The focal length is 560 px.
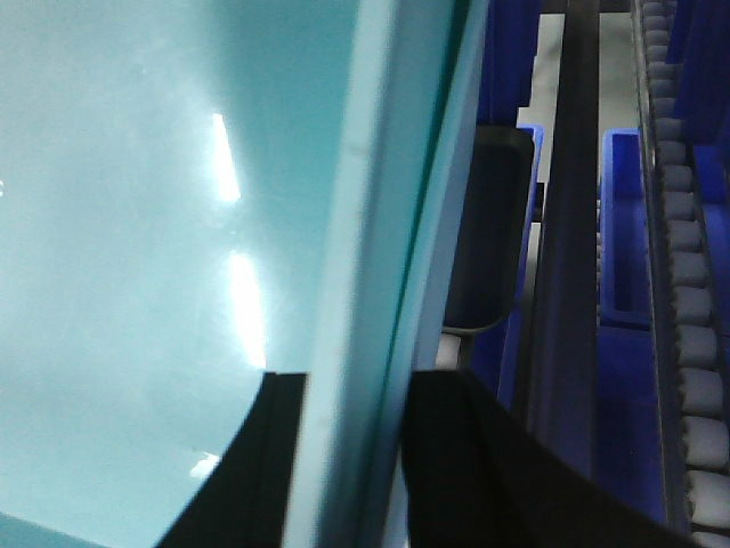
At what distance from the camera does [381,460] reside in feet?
0.322

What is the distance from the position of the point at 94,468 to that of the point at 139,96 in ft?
0.446

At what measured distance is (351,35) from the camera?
0.187m

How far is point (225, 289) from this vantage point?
19.3cm

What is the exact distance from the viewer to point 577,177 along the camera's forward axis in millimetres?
443

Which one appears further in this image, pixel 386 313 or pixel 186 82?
pixel 186 82

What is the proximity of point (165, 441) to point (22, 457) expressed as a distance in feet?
0.195

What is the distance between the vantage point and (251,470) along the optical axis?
79mm

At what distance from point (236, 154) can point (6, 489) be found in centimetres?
15.7

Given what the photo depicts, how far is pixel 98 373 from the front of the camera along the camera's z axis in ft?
0.686

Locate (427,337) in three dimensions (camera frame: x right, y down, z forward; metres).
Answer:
(0.013, 0.018, 0.121)

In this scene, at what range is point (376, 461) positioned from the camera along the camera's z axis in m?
0.097

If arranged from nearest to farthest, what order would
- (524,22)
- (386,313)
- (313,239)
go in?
(386,313) < (313,239) < (524,22)

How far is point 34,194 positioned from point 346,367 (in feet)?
0.606

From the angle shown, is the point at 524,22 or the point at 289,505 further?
the point at 524,22

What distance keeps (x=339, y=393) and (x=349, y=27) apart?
5.63 inches

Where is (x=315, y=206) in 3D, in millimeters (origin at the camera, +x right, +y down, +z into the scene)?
(-17, -17, 190)

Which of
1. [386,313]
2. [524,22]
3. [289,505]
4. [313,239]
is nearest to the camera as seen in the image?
[289,505]

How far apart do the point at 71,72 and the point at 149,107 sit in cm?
3.3

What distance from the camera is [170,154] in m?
0.198

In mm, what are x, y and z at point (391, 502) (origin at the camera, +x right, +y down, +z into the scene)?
(5, 47, 108)

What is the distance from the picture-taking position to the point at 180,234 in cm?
19.8

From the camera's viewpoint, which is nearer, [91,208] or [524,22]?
[91,208]
